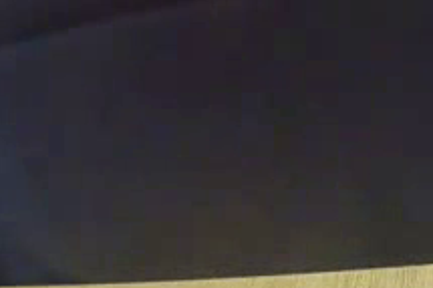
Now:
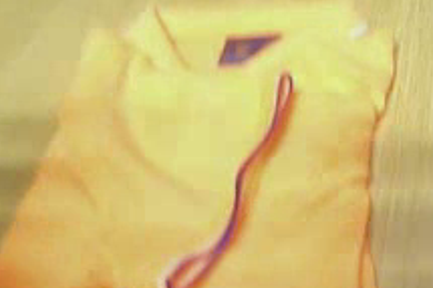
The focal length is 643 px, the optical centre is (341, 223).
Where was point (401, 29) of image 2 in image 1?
out of view
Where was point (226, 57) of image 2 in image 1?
out of view
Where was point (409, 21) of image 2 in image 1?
out of view
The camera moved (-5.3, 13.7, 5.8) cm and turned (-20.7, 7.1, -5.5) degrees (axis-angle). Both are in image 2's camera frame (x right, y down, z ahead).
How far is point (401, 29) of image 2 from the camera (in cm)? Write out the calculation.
Same point in image 1: out of view, so can't triangulate
Depth by eye ~ 42.0 cm
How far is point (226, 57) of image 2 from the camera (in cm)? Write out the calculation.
Same point in image 1: out of view, so can't triangulate
Depth by eye ~ 42.4 cm
